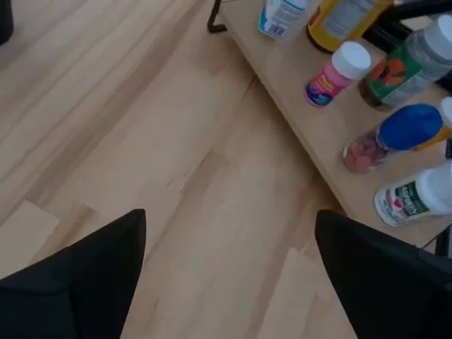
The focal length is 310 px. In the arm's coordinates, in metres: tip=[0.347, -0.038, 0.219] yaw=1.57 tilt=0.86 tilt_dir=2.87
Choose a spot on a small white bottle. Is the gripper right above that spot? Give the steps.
Small white bottle: at (447, 187)
Where the gripper would land: (151, 289)
Offset right in the picture ≈ 0.255 m
Offset up in the picture ≈ 0.084 m
Picture right, in the arm's axes = (cos(yaw), sin(yaw)) = (cos(1.57), sin(1.57)) = (0.001, 1.000)
Picture up, in the arm's axes = (-sin(yaw), cos(yaw)) = (-1.000, 0.001)
Move = offset right × picture right + offset up × picture up = 0.255 × (0.001, 1.000) + 0.084 × (-1.000, 0.001) = (-0.084, 0.255) m
Goal = tip + move = (0.347, -0.038) + (-0.084, 0.255) = (0.263, 0.217) m
Distance to move = √((-0.084)² + 0.255²) = 0.268 m
Lined up (within 0.02 m)? 0.268 ≥ 0.02, so no
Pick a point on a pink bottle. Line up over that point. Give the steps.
Pink bottle: at (347, 65)
Where the gripper would land: (151, 289)
Offset right in the picture ≈ 0.177 m
Offset up in the picture ≈ 0.221 m
Picture right, in the arm's axes = (cos(yaw), sin(yaw)) = (cos(1.57), sin(1.57)) = (0.001, 1.000)
Picture up, in the arm's axes = (-sin(yaw), cos(yaw)) = (-1.000, 0.001)
Move = offset right × picture right + offset up × picture up = 0.177 × (0.001, 1.000) + 0.221 × (-1.000, 0.001) = (-0.221, 0.177) m
Goal = tip + move = (0.347, -0.038) + (-0.221, 0.177) = (0.126, 0.139) m
Distance to move = √((-0.221)² + 0.177²) = 0.283 m
Lined up before the move (within 0.02 m)? 0.283 ≥ 0.02, so no
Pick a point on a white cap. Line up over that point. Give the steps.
White cap: at (447, 34)
Where the gripper would land: (151, 289)
Offset right in the picture ≈ 0.276 m
Offset up in the picture ≈ 0.250 m
Picture right, in the arm's axes = (cos(yaw), sin(yaw)) = (cos(1.57), sin(1.57)) = (0.001, 1.000)
Picture up, in the arm's axes = (-sin(yaw), cos(yaw)) = (-1.000, 0.001)
Move = offset right × picture right + offset up × picture up = 0.276 × (0.001, 1.000) + 0.250 × (-1.000, 0.001) = (-0.250, 0.276) m
Goal = tip + move = (0.347, -0.038) + (-0.250, 0.276) = (0.097, 0.238) m
Distance to move = √((-0.250)² + 0.276²) = 0.372 m
Lined up before the move (within 0.02 m)? 0.372 ≥ 0.02, so no
